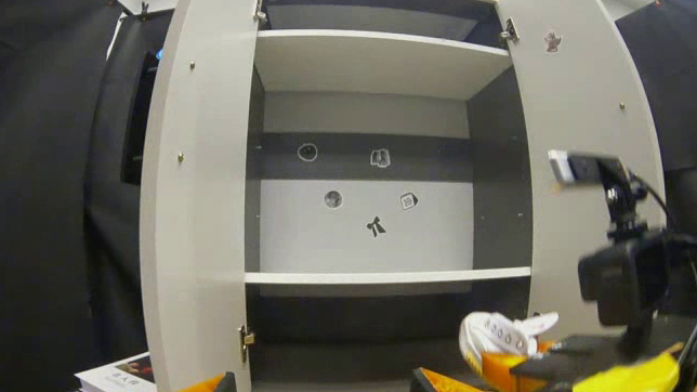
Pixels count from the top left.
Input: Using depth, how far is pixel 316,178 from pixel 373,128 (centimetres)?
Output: ~17.4 centimetres
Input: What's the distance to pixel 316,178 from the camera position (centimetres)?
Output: 70.7 centimetres from the camera.
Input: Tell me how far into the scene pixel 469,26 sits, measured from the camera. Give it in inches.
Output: Estimated at 26.7 inches.
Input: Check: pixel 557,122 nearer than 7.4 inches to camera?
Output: No
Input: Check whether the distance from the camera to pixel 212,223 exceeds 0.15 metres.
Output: Yes
